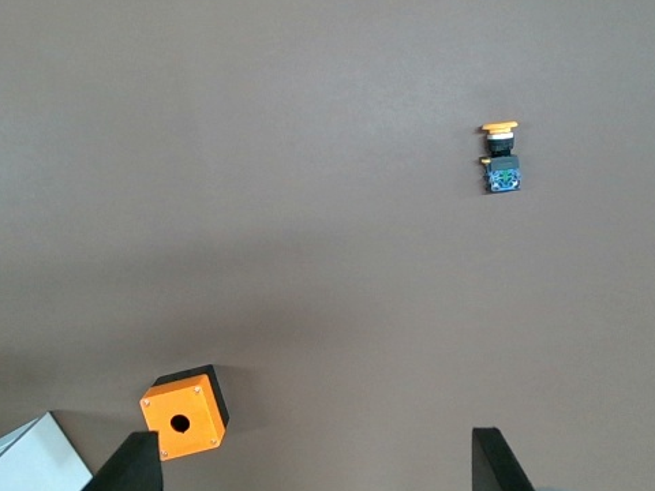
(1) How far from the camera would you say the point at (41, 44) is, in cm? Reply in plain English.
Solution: From the lens, the point at (41, 44) is about 59.4 cm away.
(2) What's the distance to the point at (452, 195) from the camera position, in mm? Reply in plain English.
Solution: From where the picture was taken, the point at (452, 195) is about 616 mm away.
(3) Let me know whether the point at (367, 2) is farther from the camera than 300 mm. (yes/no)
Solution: yes
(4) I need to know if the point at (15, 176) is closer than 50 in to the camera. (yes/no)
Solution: yes
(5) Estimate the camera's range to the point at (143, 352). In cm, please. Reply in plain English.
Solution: Looking through the camera, the point at (143, 352) is about 65.1 cm away.
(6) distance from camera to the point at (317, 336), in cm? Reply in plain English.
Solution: From where the picture was taken, the point at (317, 336) is about 64.6 cm away.
